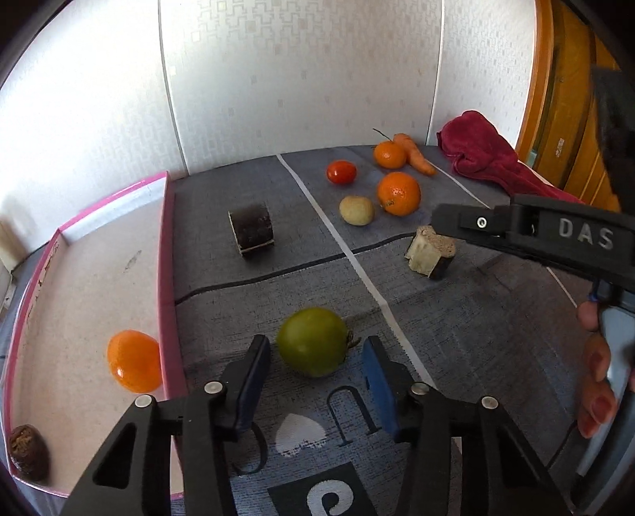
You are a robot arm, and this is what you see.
In camera coordinates, the pink-rimmed box @ (166, 278) has a depth of 13.7 centimetres.
In camera coordinates, the carrot @ (415, 153) has a depth of 27.0 centimetres.
In camera coordinates, the red tomato @ (341, 172) has a depth of 22.8 centimetres.
In camera coordinates, the green tomato @ (312, 341) has a depth of 10.0 centimetres.
In camera coordinates, the red towel @ (488, 153) has a depth of 26.9 centimetres.
In camera coordinates, the orange fruit @ (134, 360) has a depth of 8.9 centimetres.
Between the point at (268, 335) and the yellowish fruit @ (356, 210), the one closer to the camera is the point at (268, 335).
